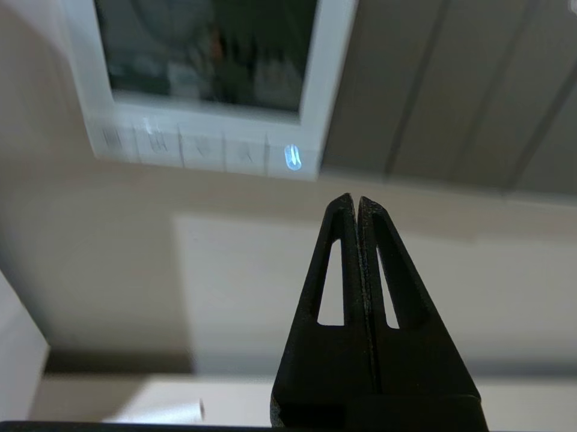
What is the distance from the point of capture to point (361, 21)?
0.404 feet

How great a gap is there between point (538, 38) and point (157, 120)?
0.14 m

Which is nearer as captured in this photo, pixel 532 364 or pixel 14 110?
pixel 14 110

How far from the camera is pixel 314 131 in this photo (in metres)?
0.15

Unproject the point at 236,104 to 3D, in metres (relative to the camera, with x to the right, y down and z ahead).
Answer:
(-0.018, -0.039, 0.140)

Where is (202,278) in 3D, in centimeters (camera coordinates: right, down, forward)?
(-5.0, 3.7, 23.3)

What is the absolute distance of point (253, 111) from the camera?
0.463 feet

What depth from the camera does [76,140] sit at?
0.553ft

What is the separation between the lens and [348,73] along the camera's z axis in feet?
0.44

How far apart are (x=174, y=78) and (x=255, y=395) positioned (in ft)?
0.70

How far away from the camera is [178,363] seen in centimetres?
30.5

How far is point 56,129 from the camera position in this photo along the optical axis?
0.16 metres

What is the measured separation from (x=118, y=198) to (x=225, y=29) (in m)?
0.10

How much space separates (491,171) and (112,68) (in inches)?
5.86

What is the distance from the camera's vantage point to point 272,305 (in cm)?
25.3

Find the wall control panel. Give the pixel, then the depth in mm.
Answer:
(323, 72), 131 mm

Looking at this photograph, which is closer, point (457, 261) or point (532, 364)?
point (457, 261)

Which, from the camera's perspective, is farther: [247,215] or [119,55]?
[247,215]
